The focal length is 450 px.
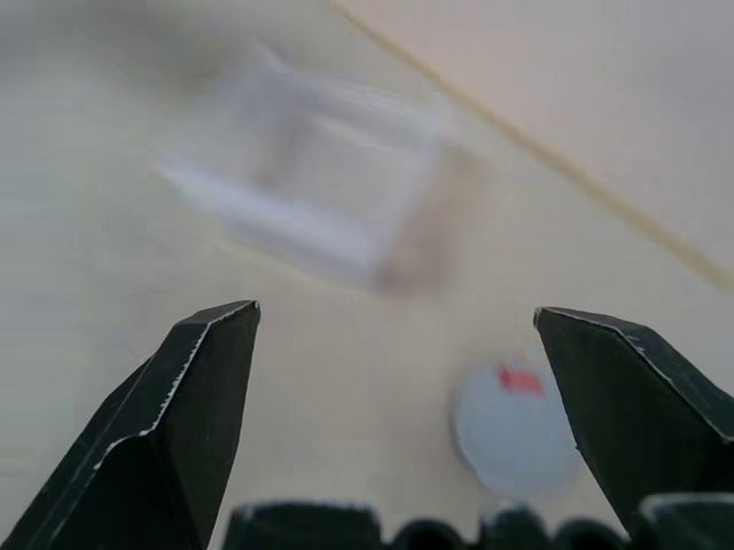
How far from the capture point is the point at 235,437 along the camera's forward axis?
0.290 feet

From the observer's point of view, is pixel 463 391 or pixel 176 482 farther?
pixel 463 391

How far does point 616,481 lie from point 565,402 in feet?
0.062

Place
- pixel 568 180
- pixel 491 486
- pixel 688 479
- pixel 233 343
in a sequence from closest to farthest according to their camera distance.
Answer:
pixel 688 479 < pixel 233 343 < pixel 491 486 < pixel 568 180

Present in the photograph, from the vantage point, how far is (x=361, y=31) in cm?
30.5

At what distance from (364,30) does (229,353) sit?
0.286 metres

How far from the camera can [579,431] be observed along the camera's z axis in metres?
0.087

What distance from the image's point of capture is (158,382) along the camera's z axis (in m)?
0.064

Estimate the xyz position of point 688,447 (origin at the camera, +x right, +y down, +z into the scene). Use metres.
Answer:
(0.045, 0.024, 0.062)

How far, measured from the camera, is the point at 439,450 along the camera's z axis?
168 millimetres

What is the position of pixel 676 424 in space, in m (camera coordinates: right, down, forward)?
(0.044, 0.021, 0.063)

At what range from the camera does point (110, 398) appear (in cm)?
6.3

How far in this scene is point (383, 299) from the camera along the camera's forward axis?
20.3cm

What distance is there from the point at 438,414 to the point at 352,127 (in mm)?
165

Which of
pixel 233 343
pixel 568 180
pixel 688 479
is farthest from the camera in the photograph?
pixel 568 180

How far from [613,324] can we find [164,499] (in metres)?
0.076

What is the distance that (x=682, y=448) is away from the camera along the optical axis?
6.3 centimetres

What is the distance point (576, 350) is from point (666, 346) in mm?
18

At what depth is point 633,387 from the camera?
7.1 centimetres

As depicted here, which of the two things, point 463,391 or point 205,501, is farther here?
point 463,391

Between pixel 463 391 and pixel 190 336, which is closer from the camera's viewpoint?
pixel 190 336

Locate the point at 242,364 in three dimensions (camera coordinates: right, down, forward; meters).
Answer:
(-0.024, 0.019, 0.093)
